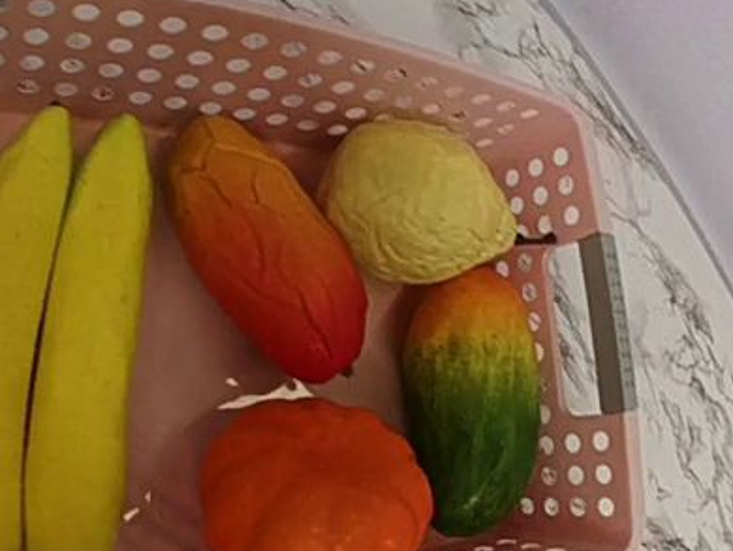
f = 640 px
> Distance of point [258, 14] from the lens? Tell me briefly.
Roughly 19.7 cm.
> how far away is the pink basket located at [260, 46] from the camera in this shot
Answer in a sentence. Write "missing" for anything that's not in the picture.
That's 21.3 cm.
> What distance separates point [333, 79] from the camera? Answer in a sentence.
I'd estimate 24.0 cm.
